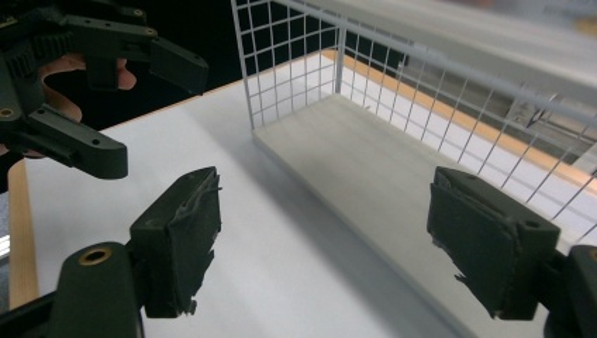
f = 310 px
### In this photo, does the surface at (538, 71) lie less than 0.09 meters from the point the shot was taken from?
Nope.

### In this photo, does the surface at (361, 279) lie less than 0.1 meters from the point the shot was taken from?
Nope.

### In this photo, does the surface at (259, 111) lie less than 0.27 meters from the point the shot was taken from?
Nope.

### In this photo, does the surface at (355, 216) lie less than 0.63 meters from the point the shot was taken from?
Yep.

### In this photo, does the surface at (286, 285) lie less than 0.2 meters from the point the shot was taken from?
Nope.

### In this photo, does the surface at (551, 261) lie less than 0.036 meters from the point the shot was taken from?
Nope.

